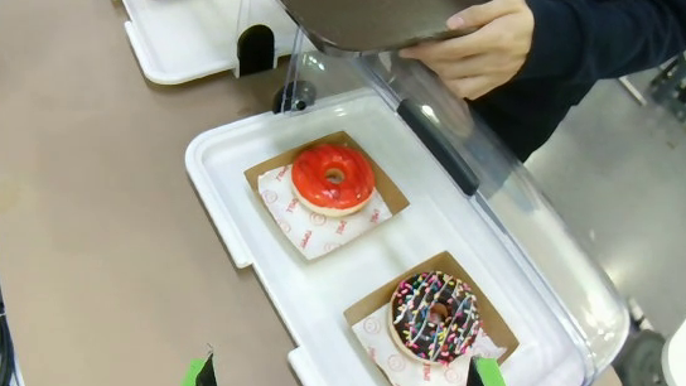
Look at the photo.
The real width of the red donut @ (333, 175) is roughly 9.3 cm.
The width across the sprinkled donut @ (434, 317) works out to 9.2 cm.
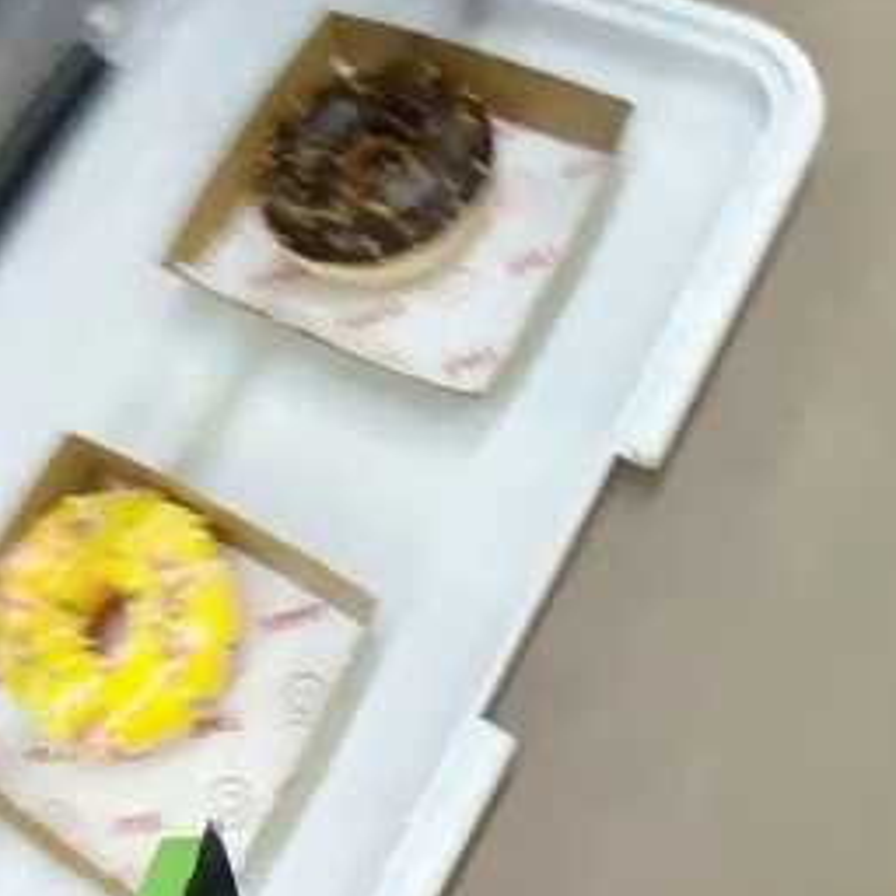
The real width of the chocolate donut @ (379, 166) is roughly 8.8 cm.
